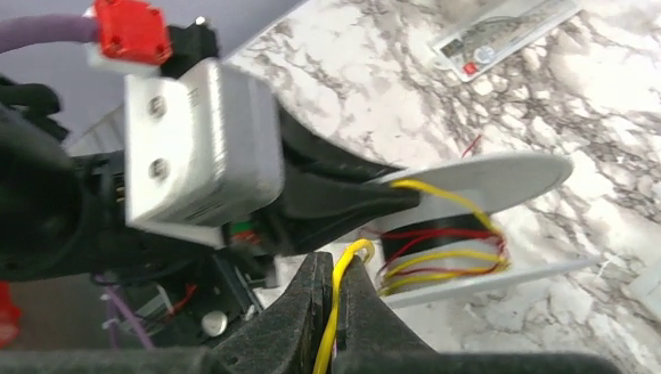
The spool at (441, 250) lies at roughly 30 cm from the camera.
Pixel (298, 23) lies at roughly 72 cm from the camera.
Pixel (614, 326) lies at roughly 44 cm from the camera.
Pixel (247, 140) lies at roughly 14 cm from the camera.
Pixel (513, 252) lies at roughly 49 cm from the camera.
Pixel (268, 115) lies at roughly 15 cm from the camera.
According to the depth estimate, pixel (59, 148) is 20 cm from the camera.
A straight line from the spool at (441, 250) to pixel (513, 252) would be 23 cm long.
